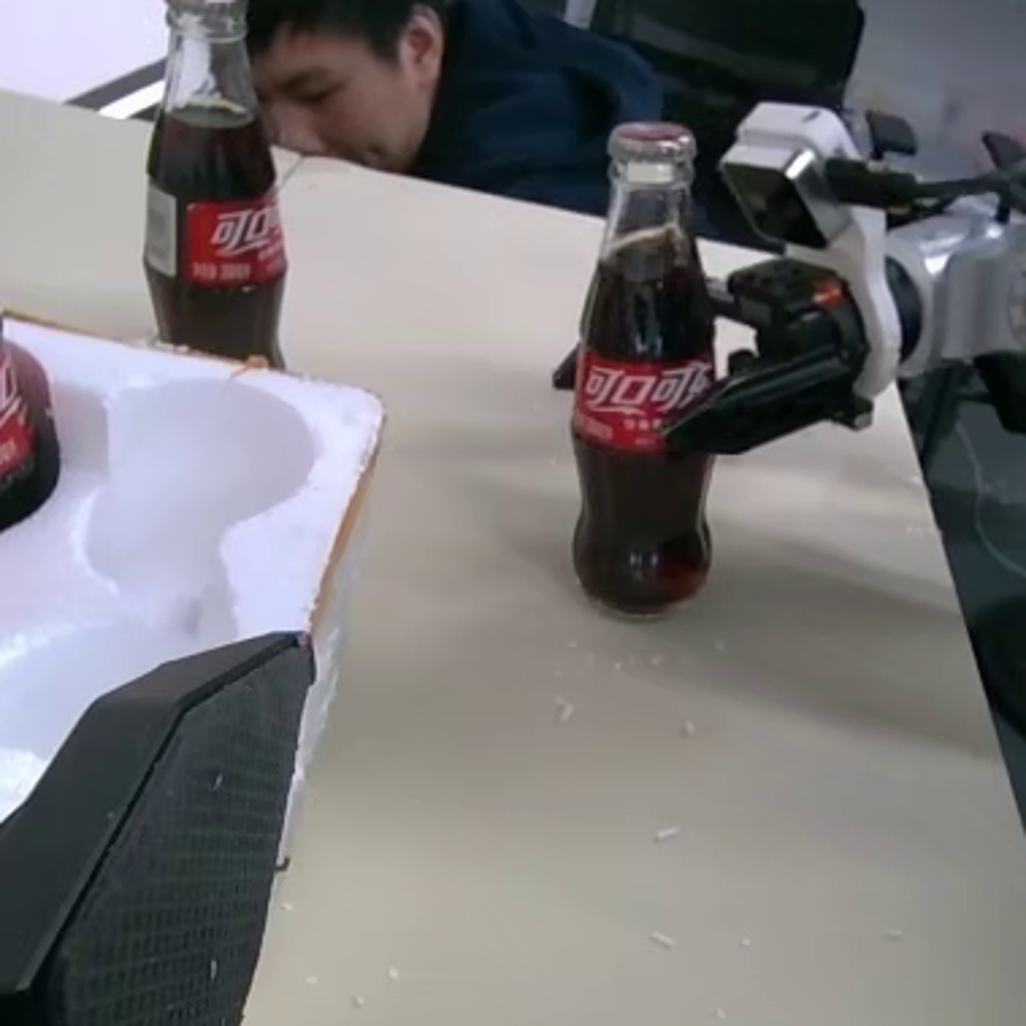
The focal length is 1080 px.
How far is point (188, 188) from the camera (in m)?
0.402
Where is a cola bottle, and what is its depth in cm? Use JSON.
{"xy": [212, 220], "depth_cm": 41.0}
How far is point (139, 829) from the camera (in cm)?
6.6
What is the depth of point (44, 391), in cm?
31.2
